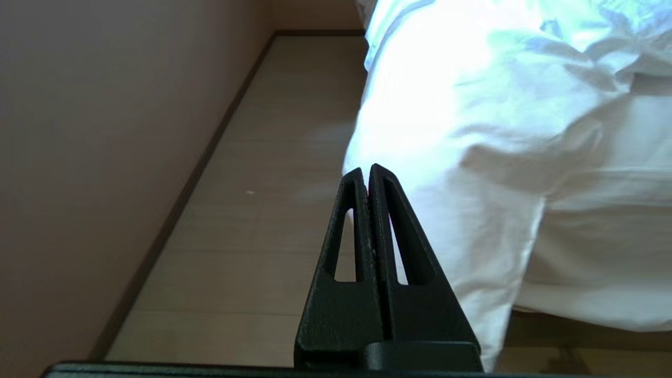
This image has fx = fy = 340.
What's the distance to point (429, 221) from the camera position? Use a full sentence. In camera coordinates, point (429, 221) has a depth of 0.358m.
